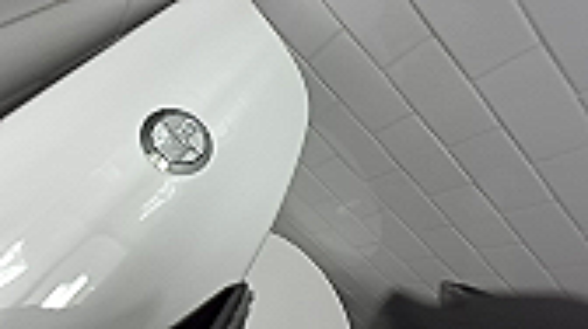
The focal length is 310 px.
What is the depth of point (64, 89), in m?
0.227
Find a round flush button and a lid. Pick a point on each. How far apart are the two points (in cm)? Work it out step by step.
Round flush button: pixel (176, 141), depth: about 25.7 cm
Lid: pixel (292, 292), depth: about 70.8 cm
Difference across the image: about 31.2 cm
Depth difference = 70.8 - 25.7 = 45.1 cm
Distance = sqrt(difference across the image^2 + depth difference^2) = sqrt(31.2^2 + 45.1^2) = 54.8 cm
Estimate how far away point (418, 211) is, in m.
0.573
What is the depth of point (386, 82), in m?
0.431
